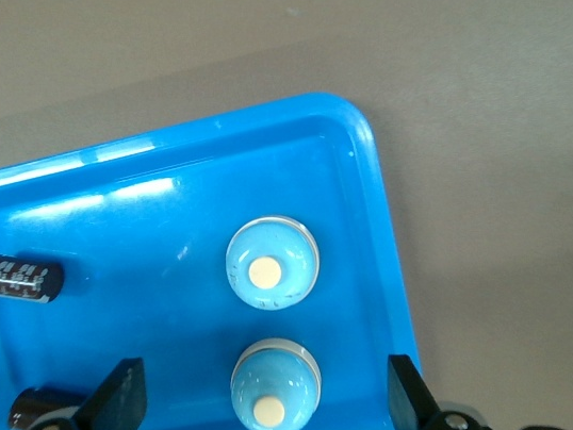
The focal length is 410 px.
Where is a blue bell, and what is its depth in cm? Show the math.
Position in the image: (274, 383)
Endpoints: (230, 388), (321, 388)
Span in pixels = 321 - 230 = 91 px
Real span: about 6.1 cm
Distance from the camera = focal length * real span / span in pixels = 410 * 6.1 / 91 = 27.5 cm
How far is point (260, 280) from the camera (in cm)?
24.9
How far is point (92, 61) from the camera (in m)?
0.293
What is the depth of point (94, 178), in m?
0.285
